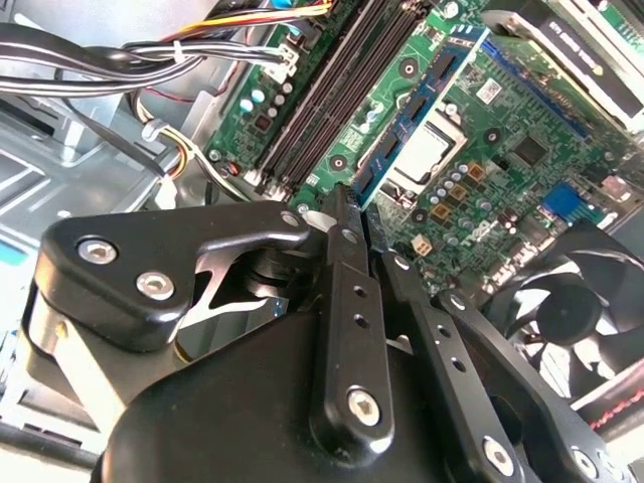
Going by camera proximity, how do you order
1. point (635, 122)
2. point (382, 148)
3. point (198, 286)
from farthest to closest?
point (635, 122)
point (382, 148)
point (198, 286)

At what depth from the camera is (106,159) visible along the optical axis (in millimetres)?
208

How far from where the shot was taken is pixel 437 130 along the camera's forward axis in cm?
26.2

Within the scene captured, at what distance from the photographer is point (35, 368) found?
0.274 feet

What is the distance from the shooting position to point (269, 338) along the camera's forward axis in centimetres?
8.0

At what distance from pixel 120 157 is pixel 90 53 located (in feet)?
0.187

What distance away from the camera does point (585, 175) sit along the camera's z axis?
0.279 meters

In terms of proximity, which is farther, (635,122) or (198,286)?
(635,122)

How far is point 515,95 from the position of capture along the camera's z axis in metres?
0.256

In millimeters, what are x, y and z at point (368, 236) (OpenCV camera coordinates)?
(17, 0, 140)

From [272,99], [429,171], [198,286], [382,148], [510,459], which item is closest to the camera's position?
[510,459]

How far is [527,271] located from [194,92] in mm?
252

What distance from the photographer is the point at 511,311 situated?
10.32 inches

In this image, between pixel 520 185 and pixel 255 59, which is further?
pixel 520 185

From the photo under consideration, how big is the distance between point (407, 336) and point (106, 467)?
68 millimetres

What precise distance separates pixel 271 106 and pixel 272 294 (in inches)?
6.74

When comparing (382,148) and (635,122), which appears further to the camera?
(635,122)

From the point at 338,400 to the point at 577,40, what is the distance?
0.644ft

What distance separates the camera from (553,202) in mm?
287

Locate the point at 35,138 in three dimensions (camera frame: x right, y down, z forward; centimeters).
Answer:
(-18.9, -6.6, 26.2)

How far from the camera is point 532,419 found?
0.090 m

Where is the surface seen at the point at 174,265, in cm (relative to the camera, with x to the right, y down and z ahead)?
(-3.0, 0.5, 8.1)

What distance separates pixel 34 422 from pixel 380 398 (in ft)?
0.623
